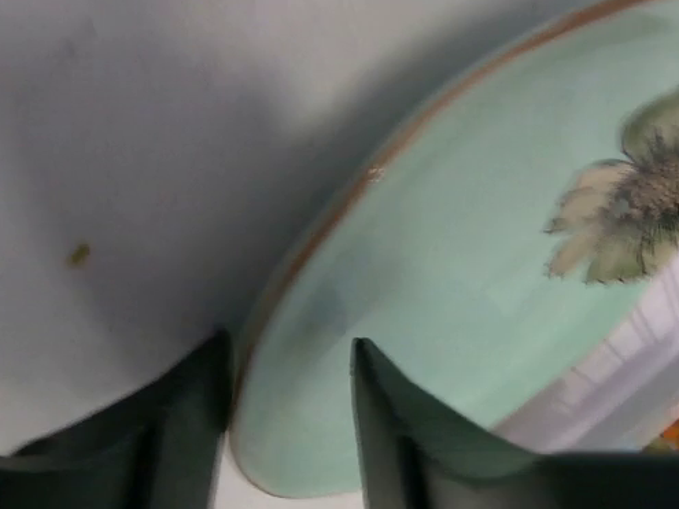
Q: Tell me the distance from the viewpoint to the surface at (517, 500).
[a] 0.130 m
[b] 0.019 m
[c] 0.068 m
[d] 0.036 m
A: [d]
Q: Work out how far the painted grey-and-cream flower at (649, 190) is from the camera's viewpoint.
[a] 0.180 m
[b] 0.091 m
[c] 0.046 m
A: [a]
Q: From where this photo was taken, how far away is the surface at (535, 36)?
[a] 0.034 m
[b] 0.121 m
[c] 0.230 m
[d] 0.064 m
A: [b]
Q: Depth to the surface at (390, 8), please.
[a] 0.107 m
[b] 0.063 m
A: [a]
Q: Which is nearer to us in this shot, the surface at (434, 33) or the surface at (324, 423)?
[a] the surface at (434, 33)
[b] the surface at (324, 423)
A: [a]
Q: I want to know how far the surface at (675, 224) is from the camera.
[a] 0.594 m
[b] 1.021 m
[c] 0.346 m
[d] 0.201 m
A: [d]
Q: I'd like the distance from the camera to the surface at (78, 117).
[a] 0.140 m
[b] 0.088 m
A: [b]
